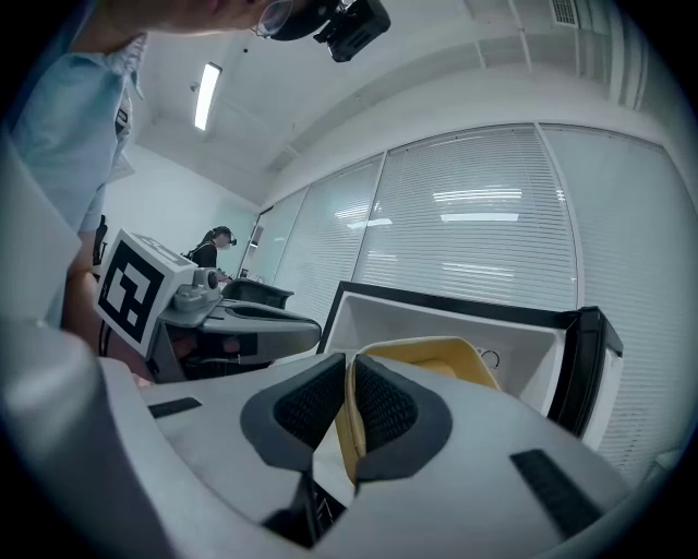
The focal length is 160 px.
Looking through the camera, the spot at 337,245 is about 121 cm away.
The difference in camera distance, the spot at 358,197 minus the spot at 430,313, is 99 cm.
The distance from the camera to the spot at 435,278 is 70 cm.
The spot at 473,147 lies at roughly 69 cm from the camera.
Straight-line distance, the spot at 435,278 to the spot at 225,167: 464 cm.
The spot at 225,167 sits 285 cm from the camera.
The real-world distance between the spot at 473,147 and the spot at 203,359 is approximately 132 cm.
The camera is separated from the spot at 203,359 by 9 cm.
